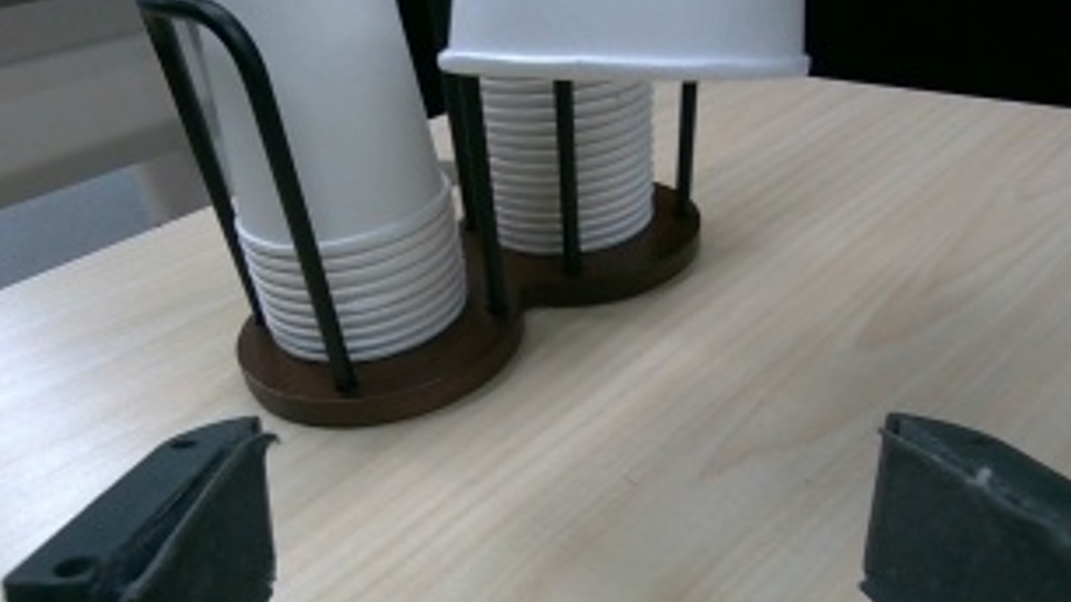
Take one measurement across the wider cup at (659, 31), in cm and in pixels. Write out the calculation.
Actual size ≈ 6.9 cm
Edges: (453, 31), (803, 31)
Size in pixels = 803 − 453 = 350 px
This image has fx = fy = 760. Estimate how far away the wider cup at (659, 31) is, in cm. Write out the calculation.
Distance = focal length × actual size ÷ size in pixels = 760 × 6.9 ÷ 350 = 15.0 cm
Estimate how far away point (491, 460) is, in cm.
23.2
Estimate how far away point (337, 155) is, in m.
0.222
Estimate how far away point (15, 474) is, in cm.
25.0
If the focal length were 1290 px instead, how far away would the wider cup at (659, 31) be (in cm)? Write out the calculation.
Distance = focal length × actual size ÷ size in pixels = 1290 × 6.9 ÷ 350 = 25.4 cm
